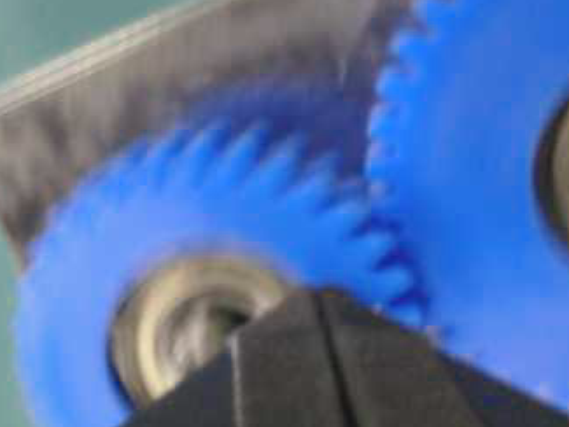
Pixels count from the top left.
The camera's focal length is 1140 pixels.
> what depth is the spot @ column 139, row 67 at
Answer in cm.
21.0 cm
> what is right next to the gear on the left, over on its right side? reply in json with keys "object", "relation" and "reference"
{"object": "another blue gear", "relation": "next to", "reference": "left gear"}
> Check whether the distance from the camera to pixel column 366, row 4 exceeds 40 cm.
no
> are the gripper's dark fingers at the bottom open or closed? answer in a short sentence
The gripper's fingers look closed, or very nearly so.
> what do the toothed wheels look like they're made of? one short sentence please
They look like they're made of plastic.
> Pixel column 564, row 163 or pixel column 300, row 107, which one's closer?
pixel column 564, row 163
